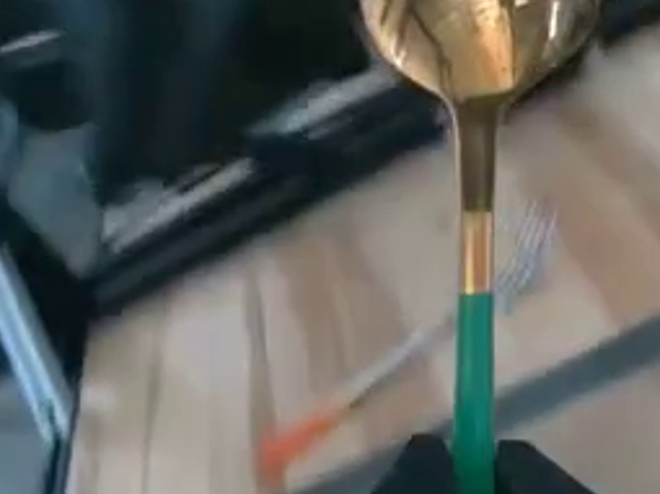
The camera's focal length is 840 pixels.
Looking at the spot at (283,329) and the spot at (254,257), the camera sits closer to the spot at (283,329).
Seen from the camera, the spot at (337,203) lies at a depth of 62.4 centimeters.
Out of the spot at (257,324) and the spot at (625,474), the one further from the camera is the spot at (257,324).
